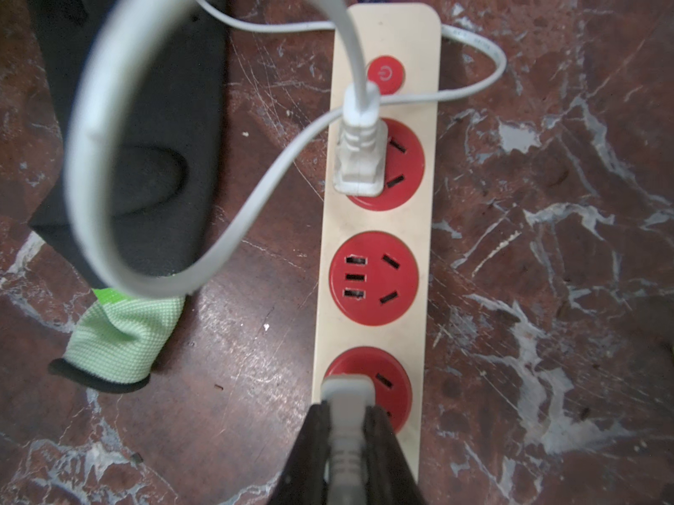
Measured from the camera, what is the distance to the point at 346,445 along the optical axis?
0.079 meters

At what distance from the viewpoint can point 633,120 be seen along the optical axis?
13.8 centimetres

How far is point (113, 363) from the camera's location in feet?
0.429

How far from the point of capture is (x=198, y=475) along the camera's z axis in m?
0.151

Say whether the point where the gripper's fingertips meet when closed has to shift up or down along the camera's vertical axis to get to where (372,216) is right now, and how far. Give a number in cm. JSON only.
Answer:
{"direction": "up", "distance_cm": 6.5}

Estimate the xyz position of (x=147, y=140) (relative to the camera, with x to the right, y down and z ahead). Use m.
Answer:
(-0.096, -0.053, 0.147)

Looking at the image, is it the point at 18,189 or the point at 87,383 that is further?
the point at 18,189

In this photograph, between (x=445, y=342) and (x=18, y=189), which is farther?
(x=18, y=189)

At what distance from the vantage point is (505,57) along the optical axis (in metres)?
0.144

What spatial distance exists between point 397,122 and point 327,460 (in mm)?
115

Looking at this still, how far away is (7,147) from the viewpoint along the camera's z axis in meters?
0.170

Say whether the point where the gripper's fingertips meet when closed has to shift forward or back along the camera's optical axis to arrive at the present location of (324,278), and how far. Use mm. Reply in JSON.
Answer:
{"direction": "forward", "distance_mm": 26}

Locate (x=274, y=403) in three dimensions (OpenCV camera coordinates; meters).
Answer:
(-0.032, 0.073, 0.148)

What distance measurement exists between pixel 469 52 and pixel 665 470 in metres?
0.213

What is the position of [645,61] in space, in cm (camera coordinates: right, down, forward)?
(15.4, -8.9, 13.8)

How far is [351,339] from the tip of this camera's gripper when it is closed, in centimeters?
2.9

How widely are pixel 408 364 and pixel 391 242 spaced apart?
0.047m

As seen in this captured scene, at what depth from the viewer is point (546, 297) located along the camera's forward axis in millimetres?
138

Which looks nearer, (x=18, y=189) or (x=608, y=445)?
(x=608, y=445)

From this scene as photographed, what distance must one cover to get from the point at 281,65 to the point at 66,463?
23.5 cm

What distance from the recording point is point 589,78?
140 millimetres

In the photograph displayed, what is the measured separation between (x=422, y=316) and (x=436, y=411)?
0.058 m

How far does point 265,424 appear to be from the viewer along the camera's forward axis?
5.83 inches

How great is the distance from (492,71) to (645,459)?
0.192m

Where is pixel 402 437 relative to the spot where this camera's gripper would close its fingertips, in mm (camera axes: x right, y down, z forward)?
(23, 19, 19)
